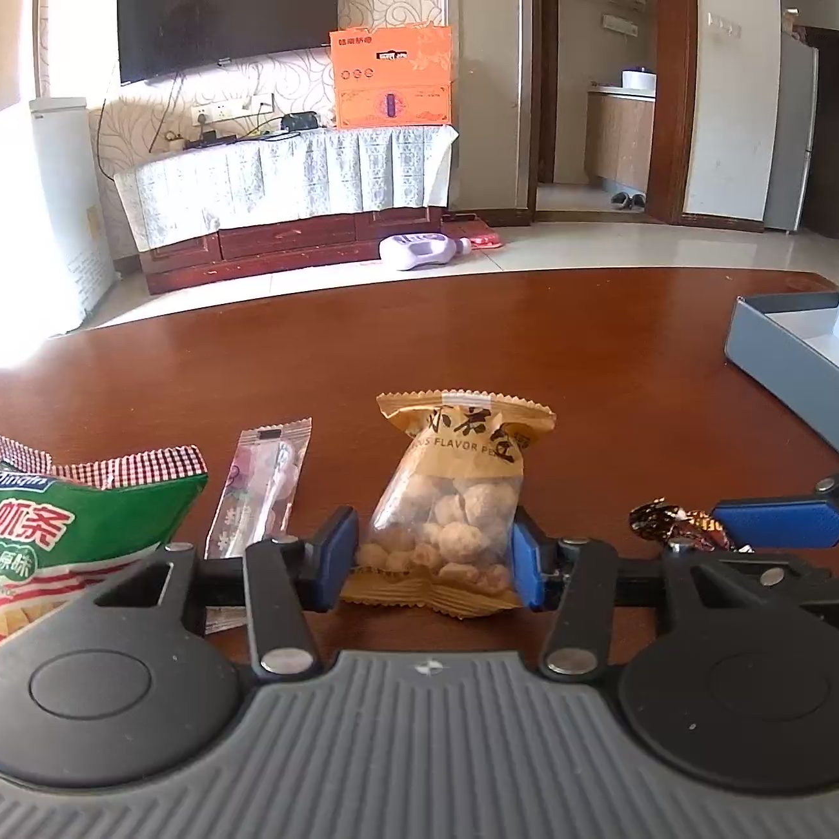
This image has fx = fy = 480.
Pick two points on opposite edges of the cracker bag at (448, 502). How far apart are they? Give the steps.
Real size ≈ 7.0 cm
Endpoints: (430, 607), (469, 391)
Size in the image = √((469 - 430)² + (607 - 391)²) = 219 px
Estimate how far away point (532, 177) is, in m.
2.306
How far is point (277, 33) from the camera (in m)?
1.583
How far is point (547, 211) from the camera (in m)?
2.655
